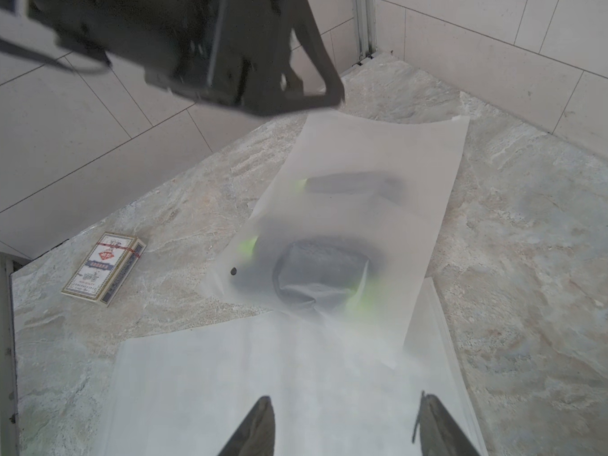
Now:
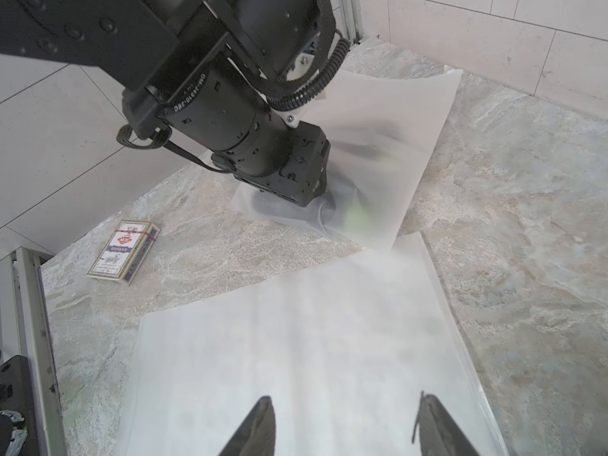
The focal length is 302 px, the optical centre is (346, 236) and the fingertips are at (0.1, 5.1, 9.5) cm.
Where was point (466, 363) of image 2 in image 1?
[474, 438]
